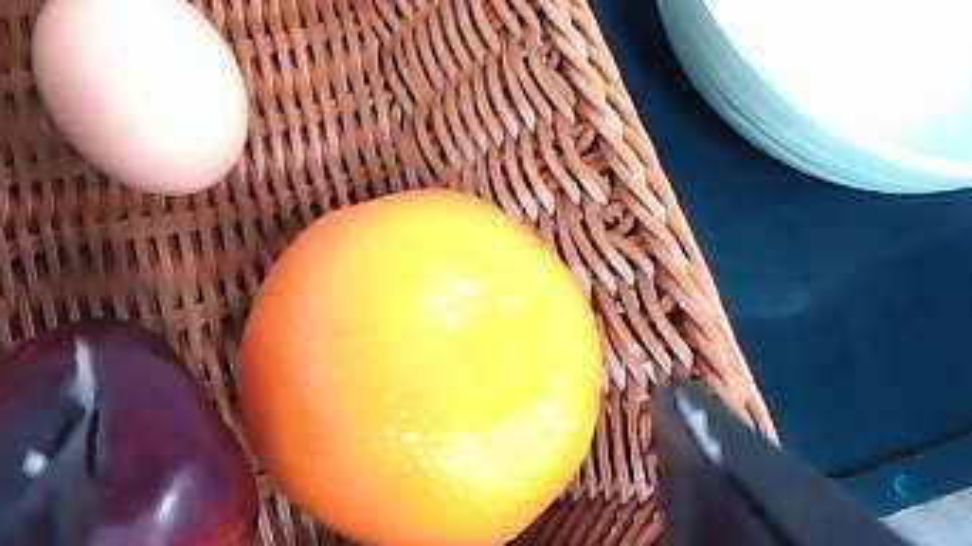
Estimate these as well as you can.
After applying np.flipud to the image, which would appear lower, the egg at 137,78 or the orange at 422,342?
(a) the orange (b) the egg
b
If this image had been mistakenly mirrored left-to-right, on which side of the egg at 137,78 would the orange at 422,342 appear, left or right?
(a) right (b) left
b
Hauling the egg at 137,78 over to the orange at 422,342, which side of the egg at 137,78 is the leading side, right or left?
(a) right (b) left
a
